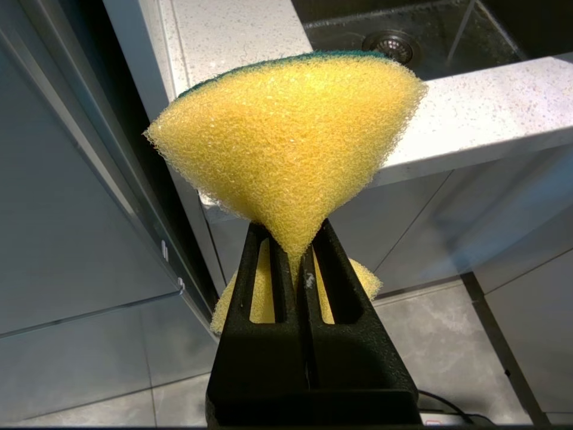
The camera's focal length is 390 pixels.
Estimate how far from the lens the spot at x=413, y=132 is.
About 417 mm.
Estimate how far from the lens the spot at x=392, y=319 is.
About 1125 mm.
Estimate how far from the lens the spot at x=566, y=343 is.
About 845 mm.
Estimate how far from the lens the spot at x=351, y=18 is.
About 840 mm.
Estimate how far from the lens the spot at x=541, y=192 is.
About 625 mm.
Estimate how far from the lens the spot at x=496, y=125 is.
About 427 mm.
